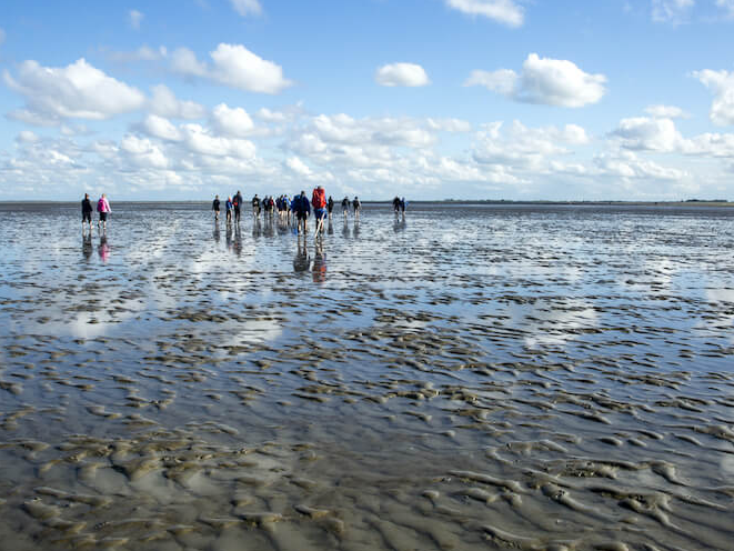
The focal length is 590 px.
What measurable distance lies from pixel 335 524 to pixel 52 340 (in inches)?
357

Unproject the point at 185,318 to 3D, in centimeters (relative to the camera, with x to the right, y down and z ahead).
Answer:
(-438, 103, 1446)

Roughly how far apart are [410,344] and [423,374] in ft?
6.79

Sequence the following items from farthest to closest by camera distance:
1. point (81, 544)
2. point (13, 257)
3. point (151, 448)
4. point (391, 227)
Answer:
point (391, 227) → point (13, 257) → point (151, 448) → point (81, 544)

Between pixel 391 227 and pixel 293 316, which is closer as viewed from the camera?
pixel 293 316

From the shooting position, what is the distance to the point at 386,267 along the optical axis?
25533 mm

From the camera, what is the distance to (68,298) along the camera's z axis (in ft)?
55.7

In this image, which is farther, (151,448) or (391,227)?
(391,227)

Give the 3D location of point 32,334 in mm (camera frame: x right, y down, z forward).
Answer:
(-7045, 1244, 12602)

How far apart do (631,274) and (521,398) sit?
55.0ft

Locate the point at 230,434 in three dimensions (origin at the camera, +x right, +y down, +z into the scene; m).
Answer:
(-1.71, 1.99, 7.56)

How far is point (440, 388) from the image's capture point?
948cm

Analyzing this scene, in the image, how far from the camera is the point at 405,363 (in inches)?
427

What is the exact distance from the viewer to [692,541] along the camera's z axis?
207 inches

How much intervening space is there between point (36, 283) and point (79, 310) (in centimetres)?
574

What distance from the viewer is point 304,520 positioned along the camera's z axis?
5569 millimetres

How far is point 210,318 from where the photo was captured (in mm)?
14534

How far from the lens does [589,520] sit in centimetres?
562

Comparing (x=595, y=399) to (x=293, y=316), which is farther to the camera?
(x=293, y=316)

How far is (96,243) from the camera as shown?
37024mm

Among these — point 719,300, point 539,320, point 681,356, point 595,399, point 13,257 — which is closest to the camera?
point 595,399

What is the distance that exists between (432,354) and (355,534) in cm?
631

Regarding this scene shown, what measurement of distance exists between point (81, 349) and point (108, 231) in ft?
143
